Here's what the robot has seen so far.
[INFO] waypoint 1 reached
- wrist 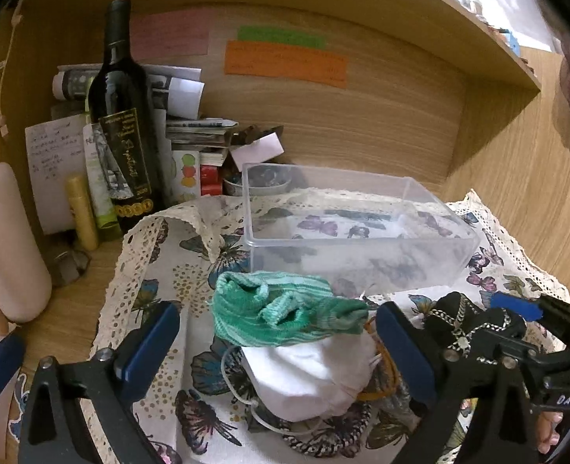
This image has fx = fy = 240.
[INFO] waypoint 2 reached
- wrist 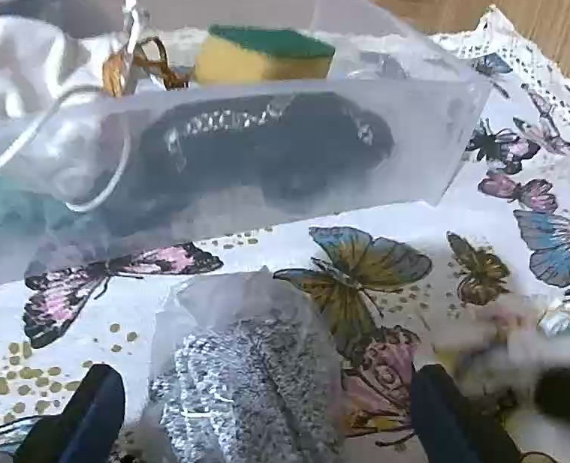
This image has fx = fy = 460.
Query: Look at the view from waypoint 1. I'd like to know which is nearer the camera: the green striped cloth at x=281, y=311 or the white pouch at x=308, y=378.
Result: It looks like the green striped cloth is nearer.
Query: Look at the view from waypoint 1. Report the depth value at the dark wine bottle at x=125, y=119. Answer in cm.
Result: The depth is 17.0 cm.
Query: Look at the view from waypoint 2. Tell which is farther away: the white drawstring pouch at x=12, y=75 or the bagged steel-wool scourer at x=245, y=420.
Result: I think the white drawstring pouch.
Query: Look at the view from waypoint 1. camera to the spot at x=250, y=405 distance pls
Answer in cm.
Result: About 12.5 cm from the camera.
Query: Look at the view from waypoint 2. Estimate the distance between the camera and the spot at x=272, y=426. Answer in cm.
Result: Estimated at 10.2 cm.
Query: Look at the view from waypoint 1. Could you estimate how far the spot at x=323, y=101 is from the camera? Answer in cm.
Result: It's about 37.3 cm away.
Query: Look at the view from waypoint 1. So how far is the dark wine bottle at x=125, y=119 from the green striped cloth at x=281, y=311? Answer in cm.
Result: approx 21.6 cm
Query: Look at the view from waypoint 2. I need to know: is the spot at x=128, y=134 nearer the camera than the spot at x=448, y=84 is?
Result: yep
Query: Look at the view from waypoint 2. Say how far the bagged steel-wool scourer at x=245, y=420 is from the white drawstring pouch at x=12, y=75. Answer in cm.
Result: Best guess: 13.3 cm.
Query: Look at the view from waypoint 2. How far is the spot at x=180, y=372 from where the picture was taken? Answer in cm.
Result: The camera is 11.2 cm from the spot at x=180, y=372.
